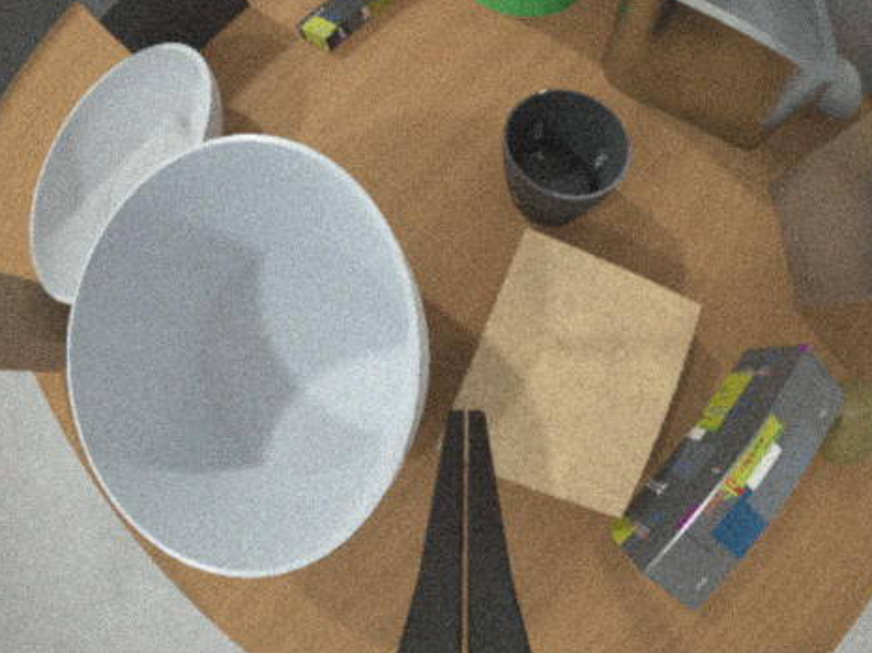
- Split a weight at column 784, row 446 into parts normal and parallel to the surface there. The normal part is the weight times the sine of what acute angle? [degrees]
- 90°
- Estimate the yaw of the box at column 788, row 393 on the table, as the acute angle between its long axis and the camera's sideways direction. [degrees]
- 47°
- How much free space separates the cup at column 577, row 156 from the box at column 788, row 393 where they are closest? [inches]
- 3.8 inches
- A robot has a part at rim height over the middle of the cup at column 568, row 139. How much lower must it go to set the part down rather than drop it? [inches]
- 1.6 inches
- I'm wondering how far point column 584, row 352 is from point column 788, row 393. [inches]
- 3.2 inches
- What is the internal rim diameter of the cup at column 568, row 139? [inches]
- 1.7 inches
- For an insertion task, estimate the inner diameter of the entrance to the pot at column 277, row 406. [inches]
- 5.1 inches
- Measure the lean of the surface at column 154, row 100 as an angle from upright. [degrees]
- 52°
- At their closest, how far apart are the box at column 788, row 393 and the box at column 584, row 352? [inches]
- 0.5 inches
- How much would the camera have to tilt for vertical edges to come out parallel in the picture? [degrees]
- 82°
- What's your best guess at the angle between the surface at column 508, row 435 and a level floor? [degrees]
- 0°
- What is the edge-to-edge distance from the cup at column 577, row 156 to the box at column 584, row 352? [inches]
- 0.3 inches
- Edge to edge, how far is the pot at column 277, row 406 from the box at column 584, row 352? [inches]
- 0.4 inches
